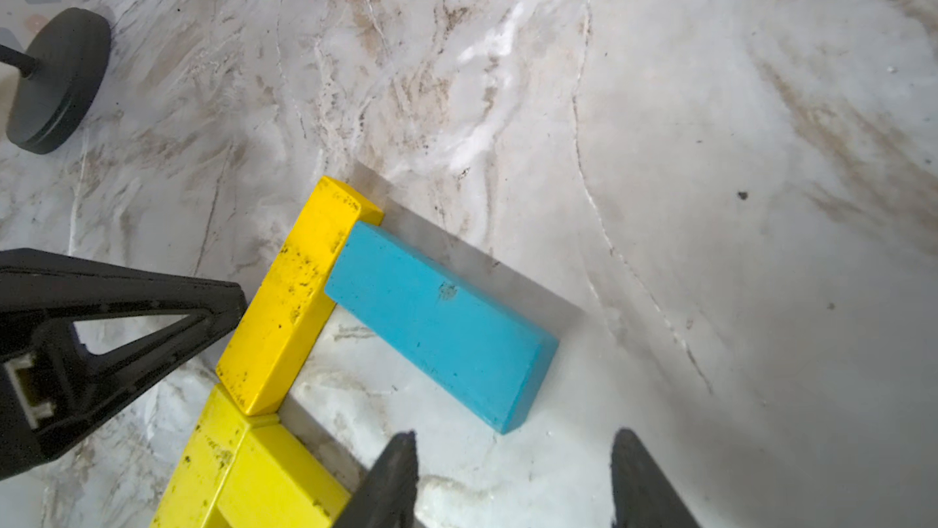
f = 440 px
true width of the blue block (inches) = 1.2
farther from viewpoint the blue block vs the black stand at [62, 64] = black stand
